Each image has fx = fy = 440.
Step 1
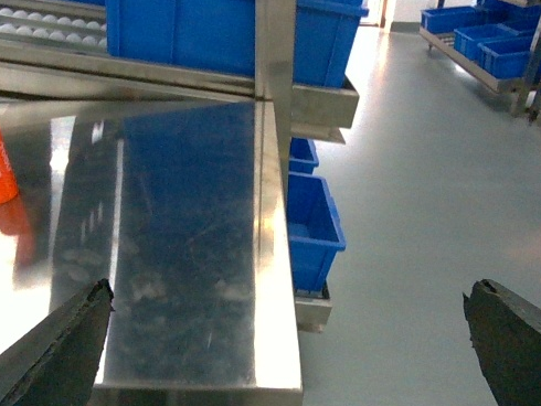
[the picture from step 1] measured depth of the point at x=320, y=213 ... 1295 mm
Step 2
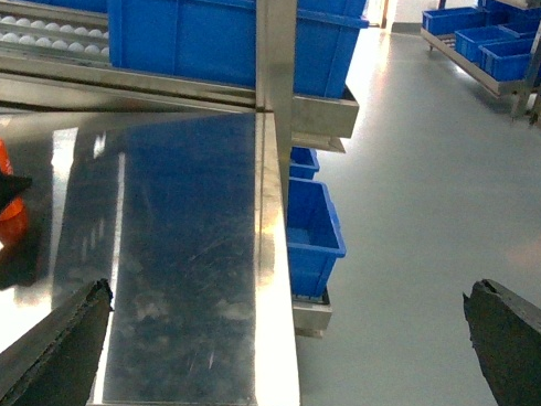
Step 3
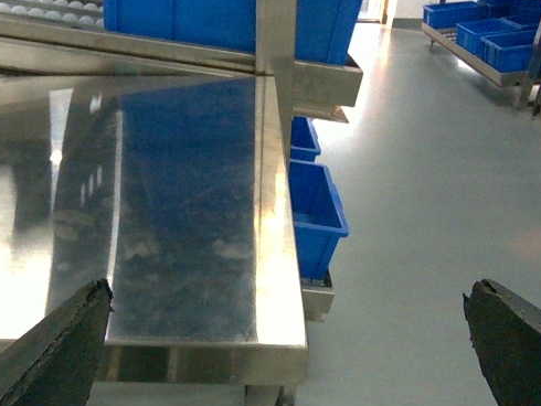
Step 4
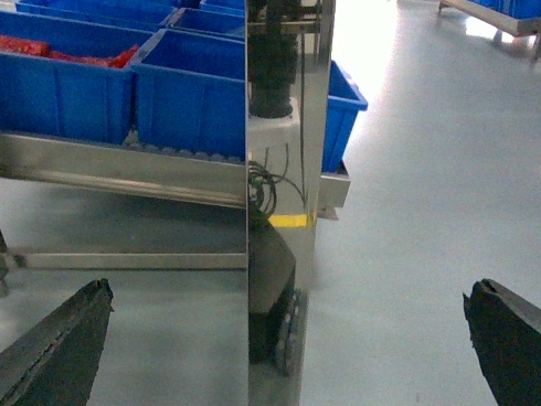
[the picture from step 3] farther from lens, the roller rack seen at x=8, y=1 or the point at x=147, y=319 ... The roller rack seen at x=8, y=1
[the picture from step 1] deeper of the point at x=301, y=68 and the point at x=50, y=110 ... The point at x=301, y=68
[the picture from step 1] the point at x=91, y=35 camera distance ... 992 mm
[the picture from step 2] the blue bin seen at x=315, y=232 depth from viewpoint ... 1327 mm
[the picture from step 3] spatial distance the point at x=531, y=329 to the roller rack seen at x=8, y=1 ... 1203 mm
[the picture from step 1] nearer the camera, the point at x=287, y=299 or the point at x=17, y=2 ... The point at x=287, y=299
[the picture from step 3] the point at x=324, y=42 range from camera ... 796 mm
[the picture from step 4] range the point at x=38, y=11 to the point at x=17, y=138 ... 579 mm
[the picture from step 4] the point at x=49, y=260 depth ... 964 mm
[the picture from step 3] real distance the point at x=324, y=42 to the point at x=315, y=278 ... 608 mm
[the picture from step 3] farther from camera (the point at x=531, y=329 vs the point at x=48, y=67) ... The point at x=48, y=67
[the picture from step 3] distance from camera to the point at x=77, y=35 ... 740 mm
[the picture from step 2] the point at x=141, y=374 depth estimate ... 318 mm
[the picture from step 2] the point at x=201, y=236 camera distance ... 463 mm
